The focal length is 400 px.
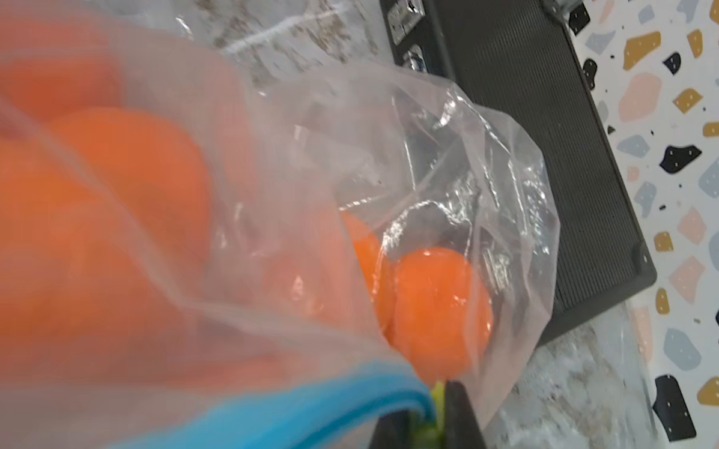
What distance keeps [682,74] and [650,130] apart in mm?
70

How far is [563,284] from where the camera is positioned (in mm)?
275

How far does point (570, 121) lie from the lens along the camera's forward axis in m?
0.34

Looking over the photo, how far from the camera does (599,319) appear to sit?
38.2 centimetres

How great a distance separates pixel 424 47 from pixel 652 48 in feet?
1.20

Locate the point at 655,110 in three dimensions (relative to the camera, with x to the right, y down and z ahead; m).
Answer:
(0.365, -0.130, 0.435)

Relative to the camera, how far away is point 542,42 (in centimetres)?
34.9

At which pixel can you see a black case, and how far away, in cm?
(570,147), 32.8 cm

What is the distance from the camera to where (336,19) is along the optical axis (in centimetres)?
32.1

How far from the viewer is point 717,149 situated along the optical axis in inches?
14.68

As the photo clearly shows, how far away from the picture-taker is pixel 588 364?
1.174 ft

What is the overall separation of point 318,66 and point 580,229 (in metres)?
0.24

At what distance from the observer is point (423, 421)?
9.1cm

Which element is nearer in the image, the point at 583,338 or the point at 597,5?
the point at 583,338

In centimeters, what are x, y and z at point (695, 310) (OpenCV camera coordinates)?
(35.4, 8.6, 38.6)

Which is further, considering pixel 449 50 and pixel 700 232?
pixel 700 232

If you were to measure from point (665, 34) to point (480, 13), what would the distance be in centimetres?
30.6

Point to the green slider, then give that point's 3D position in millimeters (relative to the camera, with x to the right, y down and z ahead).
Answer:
(427,430), at (16, 41, 91)

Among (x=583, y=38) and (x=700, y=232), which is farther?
(x=583, y=38)
